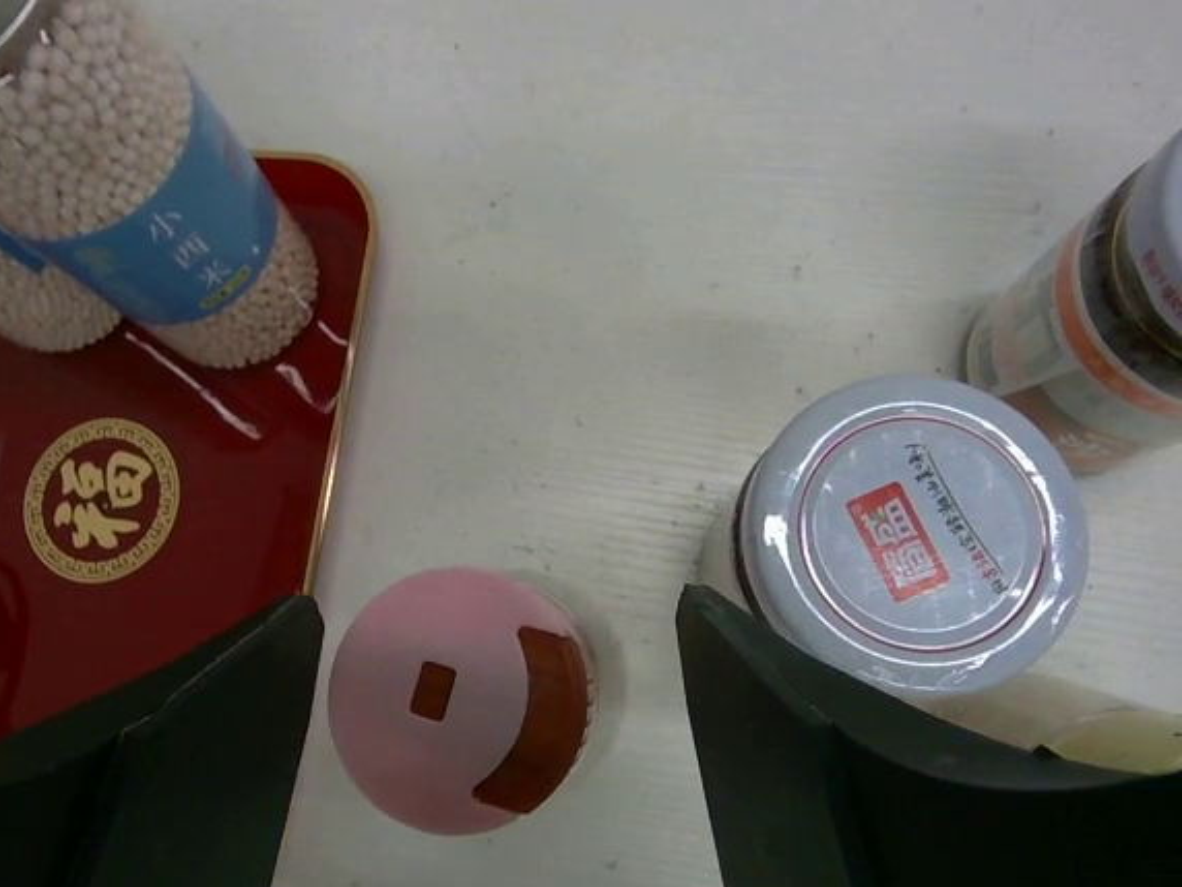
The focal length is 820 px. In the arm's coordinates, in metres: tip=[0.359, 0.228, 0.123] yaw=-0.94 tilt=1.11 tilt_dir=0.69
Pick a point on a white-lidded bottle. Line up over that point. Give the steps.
White-lidded bottle: pixel (914, 534)
Where the gripper would land: (548, 645)
Error right in the picture ≈ 0.077 m
Error up in the picture ≈ 0.012 m
Picture right, in the arm's axes = (cos(yaw), sin(yaw)) = (cos(-0.94), sin(-0.94)) = (0.590, -0.808)
Picture up, in the arm's axes = (-sin(yaw), cos(yaw)) = (0.808, 0.590)
Move = error right × picture right + error up × picture up = 0.077 × (0.590, -0.808) + 0.012 × (0.808, 0.590) = (0.055, -0.055) m
Goal = tip + move = (0.359, 0.228) + (0.055, -0.055) = (0.414, 0.173) m
Distance to move = √(0.055² + (-0.055)²) = 0.078 m
Lined up already (within 0.02 m)? 0.078 ≥ 0.02, so no
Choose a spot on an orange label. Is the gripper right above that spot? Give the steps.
Orange label: pixel (1071, 304)
Where the gripper would land: (548, 645)
Error right in the picture ≈ 0.130 m
Error up in the picture ≈ 0.071 m
Picture right, in the arm's axes = (cos(yaw), sin(yaw)) = (cos(-0.94), sin(-0.94)) = (0.590, -0.808)
Picture up, in the arm's axes = (-sin(yaw), cos(yaw)) = (0.808, 0.590)
Move = error right × picture right + error up × picture up = 0.130 × (0.590, -0.808) + 0.071 × (0.808, 0.590) = (0.134, -0.063) m
Goal = tip + move = (0.359, 0.228) + (0.134, -0.063) = (0.493, 0.165) m
Distance to move = √(0.134² + (-0.063)²) = 0.148 m
Lined up (within 0.02 m)? 0.148 ≥ 0.02, so no
